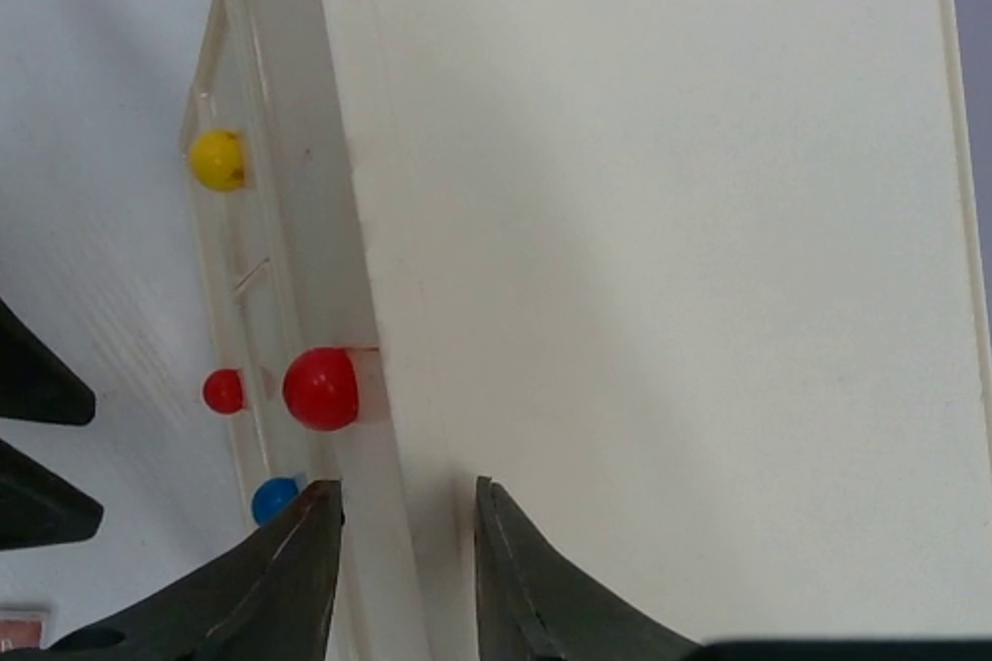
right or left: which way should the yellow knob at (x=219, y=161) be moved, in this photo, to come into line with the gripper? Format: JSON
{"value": "right"}

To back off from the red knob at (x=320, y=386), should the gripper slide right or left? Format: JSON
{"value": "right"}

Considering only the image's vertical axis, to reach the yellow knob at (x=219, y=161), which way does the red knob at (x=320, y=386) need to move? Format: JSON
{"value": "up"}

